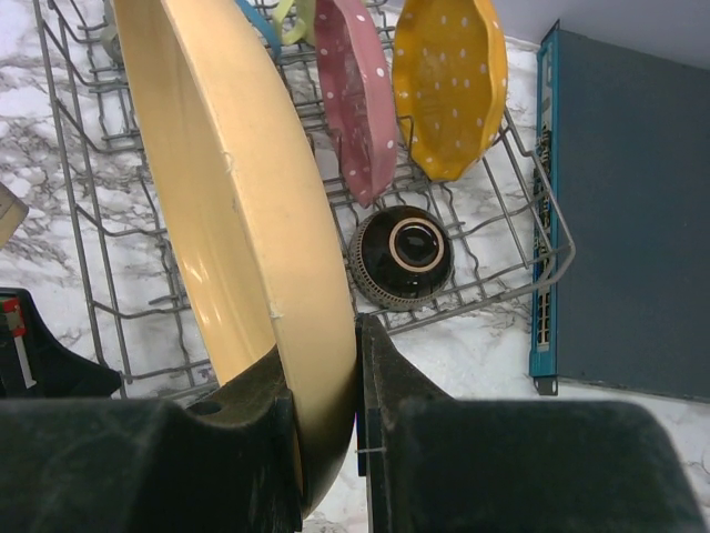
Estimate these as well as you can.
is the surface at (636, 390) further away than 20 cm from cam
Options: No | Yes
Yes
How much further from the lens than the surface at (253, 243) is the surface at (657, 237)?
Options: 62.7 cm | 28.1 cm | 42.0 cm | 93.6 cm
42.0 cm
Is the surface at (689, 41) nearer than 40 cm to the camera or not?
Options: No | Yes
No
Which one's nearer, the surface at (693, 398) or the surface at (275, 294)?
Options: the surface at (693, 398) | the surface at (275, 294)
the surface at (275, 294)
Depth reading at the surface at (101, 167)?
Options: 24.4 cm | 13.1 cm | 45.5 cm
45.5 cm
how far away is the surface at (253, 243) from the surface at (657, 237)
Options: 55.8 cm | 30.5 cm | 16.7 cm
55.8 cm
